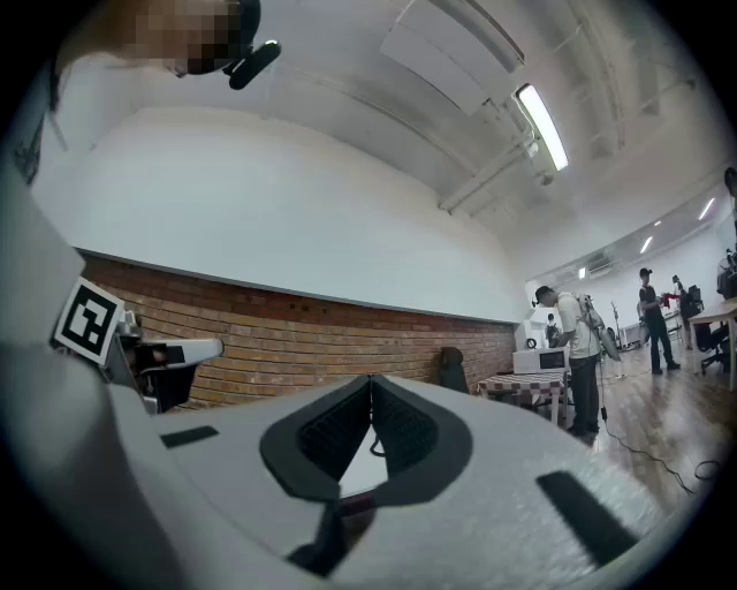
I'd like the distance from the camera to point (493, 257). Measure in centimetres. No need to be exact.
233 cm
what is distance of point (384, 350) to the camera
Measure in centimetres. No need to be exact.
115 cm
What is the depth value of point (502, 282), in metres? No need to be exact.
2.24 m
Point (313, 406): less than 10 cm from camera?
Yes
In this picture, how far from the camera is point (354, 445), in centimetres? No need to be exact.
8 cm
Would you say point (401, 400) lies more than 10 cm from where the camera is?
No
